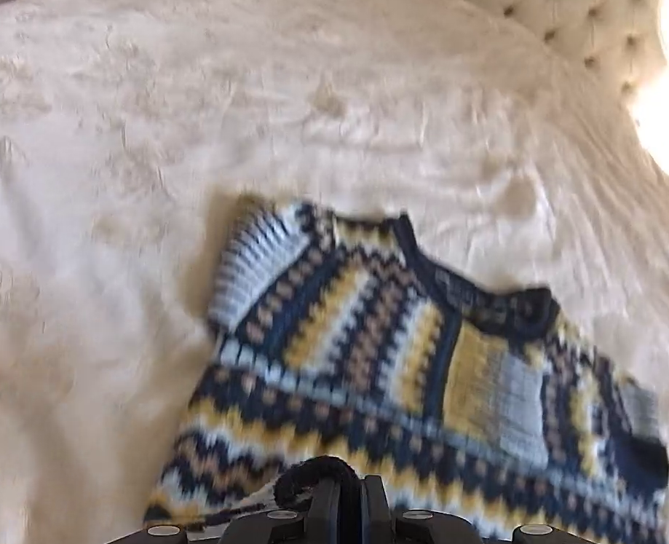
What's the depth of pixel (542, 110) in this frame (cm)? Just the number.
122.3

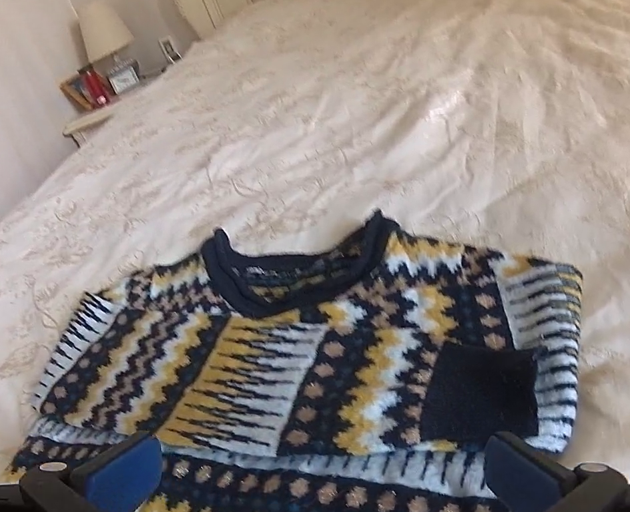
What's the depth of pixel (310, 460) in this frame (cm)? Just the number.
27.4

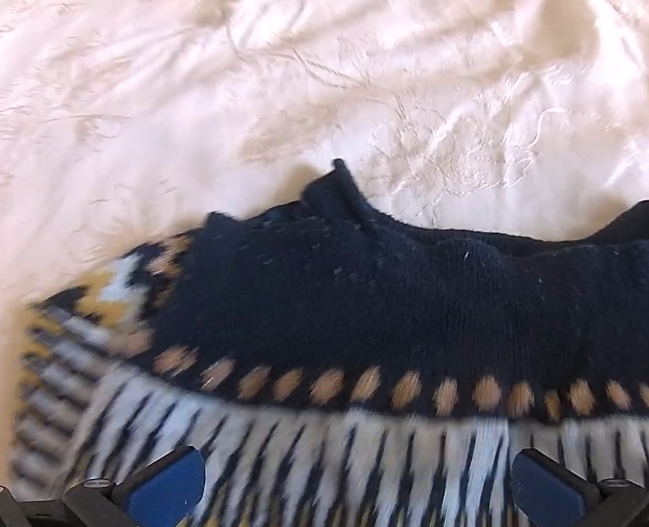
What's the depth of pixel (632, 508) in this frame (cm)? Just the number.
7.0

